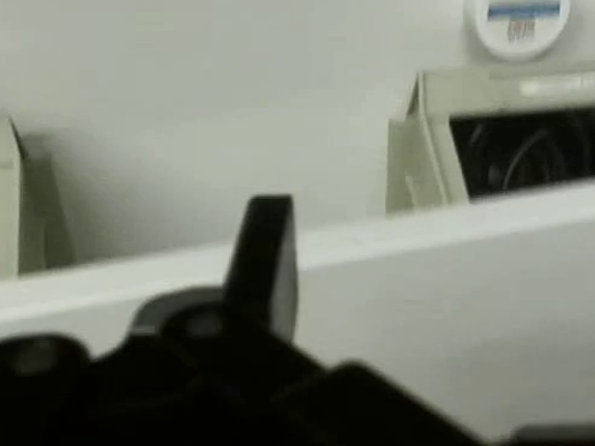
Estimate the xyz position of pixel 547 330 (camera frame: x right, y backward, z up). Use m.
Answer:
(0.100, -0.346, -0.043)

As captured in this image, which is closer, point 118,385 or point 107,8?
point 118,385

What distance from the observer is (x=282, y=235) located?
0.137 m

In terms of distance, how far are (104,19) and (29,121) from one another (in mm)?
87

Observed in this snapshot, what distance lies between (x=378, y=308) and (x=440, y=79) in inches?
12.08

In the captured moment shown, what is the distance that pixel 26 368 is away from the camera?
10.8cm

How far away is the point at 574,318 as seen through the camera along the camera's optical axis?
0.344m

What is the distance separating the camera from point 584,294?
1.107ft

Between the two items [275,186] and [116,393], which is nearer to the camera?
[116,393]

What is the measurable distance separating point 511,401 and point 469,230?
0.303 ft

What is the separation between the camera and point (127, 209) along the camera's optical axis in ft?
2.126

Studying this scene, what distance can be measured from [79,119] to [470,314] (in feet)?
1.178

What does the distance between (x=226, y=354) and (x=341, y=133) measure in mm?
535

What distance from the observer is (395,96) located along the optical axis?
24.65 inches

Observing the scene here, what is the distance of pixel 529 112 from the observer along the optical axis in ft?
1.868

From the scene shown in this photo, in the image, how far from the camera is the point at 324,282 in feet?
1.043

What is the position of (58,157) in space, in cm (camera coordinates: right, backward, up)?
(-16.0, -62.1, 4.5)

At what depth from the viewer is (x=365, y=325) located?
13.05 inches

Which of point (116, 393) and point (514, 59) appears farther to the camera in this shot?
point (514, 59)

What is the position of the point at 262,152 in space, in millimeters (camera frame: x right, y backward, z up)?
(-24, -636, 50)

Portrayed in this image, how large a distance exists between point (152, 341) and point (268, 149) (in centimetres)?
52.4
